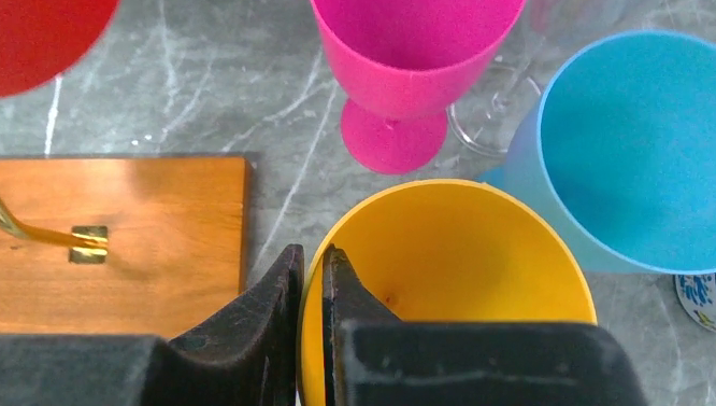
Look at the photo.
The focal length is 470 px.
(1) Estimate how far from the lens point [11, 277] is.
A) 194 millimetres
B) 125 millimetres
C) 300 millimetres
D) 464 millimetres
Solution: C)
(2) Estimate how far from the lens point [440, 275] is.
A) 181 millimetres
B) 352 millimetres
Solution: A)
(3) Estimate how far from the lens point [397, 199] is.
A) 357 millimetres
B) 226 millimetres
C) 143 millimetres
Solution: C)
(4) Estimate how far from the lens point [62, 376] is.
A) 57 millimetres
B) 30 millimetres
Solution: B)
